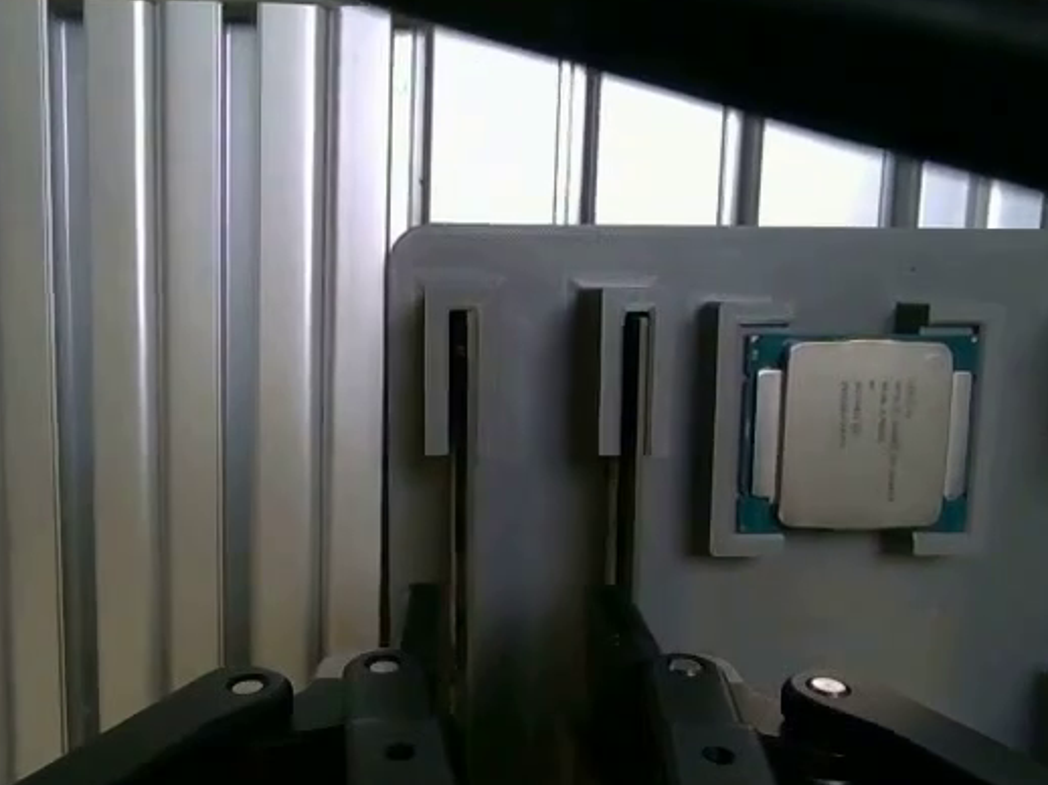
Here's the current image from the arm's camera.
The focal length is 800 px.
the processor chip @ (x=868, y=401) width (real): 3.8 cm
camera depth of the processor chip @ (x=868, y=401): 17.6 cm
